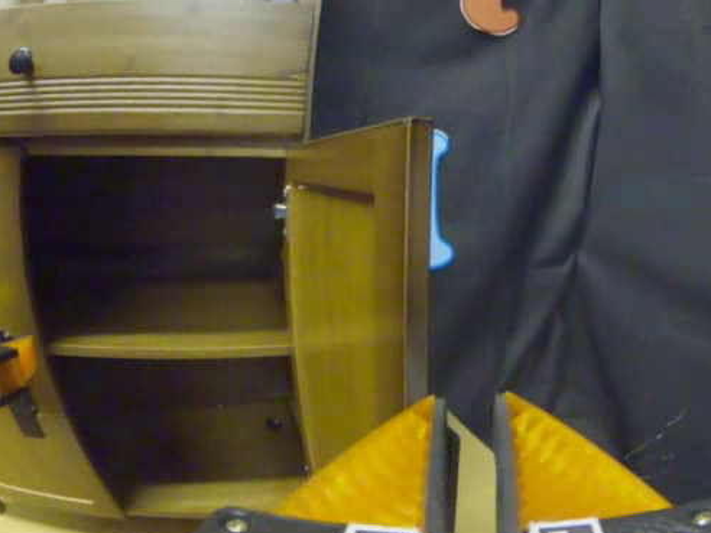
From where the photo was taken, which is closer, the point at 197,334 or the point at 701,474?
the point at 197,334

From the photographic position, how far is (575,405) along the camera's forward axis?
0.292 meters

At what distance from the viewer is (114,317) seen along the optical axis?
0.502ft

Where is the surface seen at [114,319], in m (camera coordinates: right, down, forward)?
(-0.088, 0.024, 0.151)

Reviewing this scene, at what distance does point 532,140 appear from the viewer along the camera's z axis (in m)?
0.265

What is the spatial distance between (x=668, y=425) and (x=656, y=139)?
211 mm

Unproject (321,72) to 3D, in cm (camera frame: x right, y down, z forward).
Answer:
(-2.2, -11.5, 22.7)

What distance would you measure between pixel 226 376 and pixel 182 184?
0.371ft

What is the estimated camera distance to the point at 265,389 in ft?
0.794

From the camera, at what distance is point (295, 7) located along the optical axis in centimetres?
10.8

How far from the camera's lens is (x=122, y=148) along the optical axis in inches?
4.18

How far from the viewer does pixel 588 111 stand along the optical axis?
0.272 m

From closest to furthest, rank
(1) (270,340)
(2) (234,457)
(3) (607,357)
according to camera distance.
(1) (270,340)
(2) (234,457)
(3) (607,357)

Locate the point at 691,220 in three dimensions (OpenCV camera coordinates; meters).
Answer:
(0.194, -0.026, 0.215)

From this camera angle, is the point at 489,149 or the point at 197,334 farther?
the point at 489,149

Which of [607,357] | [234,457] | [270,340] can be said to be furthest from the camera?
[607,357]

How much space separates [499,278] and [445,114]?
0.389 feet

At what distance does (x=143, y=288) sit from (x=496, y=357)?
216mm

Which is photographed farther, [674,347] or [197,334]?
[674,347]

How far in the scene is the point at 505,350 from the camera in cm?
28.9

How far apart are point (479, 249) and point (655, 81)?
17.8 cm

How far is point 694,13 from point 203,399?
417 millimetres

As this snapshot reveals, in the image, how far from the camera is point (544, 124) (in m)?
0.266
